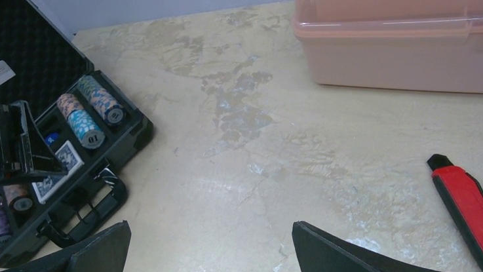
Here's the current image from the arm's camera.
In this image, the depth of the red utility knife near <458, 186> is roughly 11.1 in.
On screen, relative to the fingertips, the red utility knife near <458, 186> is higher.
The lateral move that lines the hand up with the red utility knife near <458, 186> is 9.7 in right.
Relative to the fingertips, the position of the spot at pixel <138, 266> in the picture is lower.
